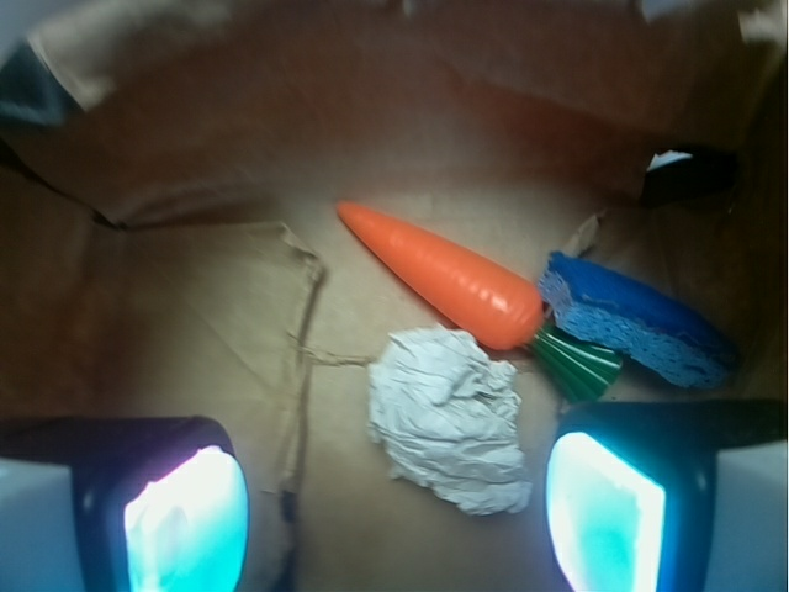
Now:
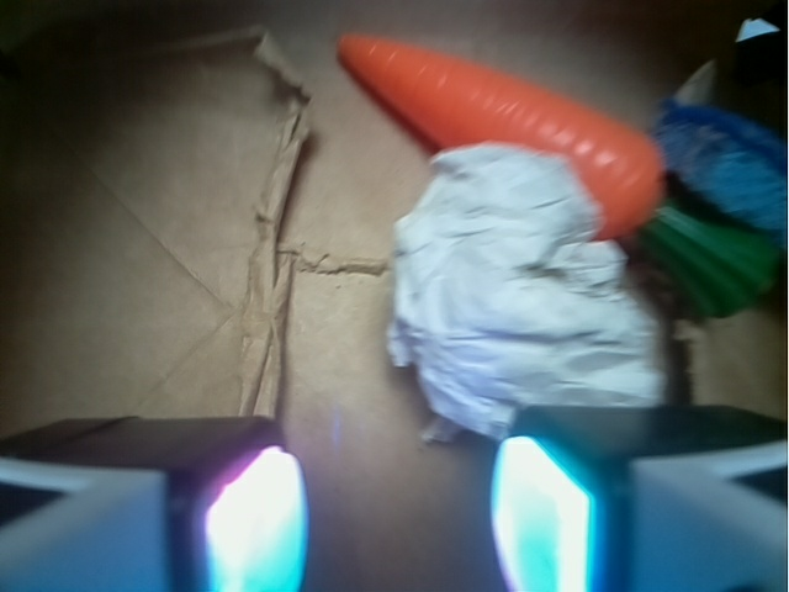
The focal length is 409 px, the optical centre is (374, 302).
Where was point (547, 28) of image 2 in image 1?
[486, 182]
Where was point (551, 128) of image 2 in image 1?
[467, 280]
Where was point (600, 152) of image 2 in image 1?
[496, 297]
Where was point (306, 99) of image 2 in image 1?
[314, 257]
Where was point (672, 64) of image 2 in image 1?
[586, 198]
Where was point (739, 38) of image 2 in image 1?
[649, 168]
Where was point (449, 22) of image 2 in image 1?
[413, 184]
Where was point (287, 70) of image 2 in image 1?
[301, 245]
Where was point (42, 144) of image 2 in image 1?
[149, 279]
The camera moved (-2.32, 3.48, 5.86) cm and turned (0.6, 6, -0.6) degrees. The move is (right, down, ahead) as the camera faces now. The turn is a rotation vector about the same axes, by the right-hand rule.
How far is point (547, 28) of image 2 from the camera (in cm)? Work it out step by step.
In image 1: (486, 182)
Lens distortion: too large to triangulate
Depth ~ 11.7 cm
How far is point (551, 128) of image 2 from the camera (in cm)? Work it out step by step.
In image 1: (467, 280)
Lens distortion: small
Corrected for the turn = (467, 280) rotated by (-0.6, -6, 0.6) degrees = (423, 285)
Parallax in y = 285 - 128 = 157 px
Pixels from centre = 285 - 302 = -17 px
Depth = (focal length * move down - pixels from centre * move ahead) / parallax = (409 * 3.48 - (-17) * 5.86) / 157 = (1423.32 - (-99.62)) / 157 = 1522.94 / 157 = 9.7 cm
